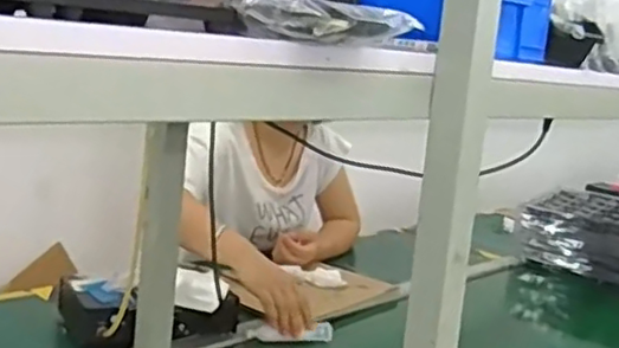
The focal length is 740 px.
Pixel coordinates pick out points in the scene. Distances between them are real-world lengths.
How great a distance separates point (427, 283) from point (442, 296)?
0.017m

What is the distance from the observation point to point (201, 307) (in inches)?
41.94

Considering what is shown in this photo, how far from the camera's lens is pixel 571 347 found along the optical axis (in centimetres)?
176.8

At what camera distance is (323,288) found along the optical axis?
4.489 ft

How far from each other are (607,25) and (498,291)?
895 millimetres

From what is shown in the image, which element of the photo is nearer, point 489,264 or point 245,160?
point 245,160

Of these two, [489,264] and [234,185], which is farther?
[489,264]

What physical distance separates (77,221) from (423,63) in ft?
5.759

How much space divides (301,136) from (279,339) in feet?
1.924

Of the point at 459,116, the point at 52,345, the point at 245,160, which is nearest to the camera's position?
the point at 459,116

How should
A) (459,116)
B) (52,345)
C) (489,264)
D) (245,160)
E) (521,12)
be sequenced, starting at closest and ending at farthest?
(459,116) < (521,12) < (52,345) < (245,160) < (489,264)

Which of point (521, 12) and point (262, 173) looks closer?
point (521, 12)

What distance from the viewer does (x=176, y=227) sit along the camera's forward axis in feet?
3.348

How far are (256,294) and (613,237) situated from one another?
3.013ft

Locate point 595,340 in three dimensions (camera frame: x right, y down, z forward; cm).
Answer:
(63.8, 36.9, 171.8)

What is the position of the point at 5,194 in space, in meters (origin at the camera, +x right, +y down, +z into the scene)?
(-0.845, 0.058, 2.029)

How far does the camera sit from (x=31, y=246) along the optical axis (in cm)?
215.5

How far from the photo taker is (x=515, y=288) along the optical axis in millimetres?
1923

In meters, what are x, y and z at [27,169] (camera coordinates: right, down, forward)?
(-0.789, -0.011, 2.045)

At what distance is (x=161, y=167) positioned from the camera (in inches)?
39.49

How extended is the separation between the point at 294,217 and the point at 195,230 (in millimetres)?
557

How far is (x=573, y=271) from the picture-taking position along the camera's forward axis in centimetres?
176.0

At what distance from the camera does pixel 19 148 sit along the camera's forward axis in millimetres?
1992
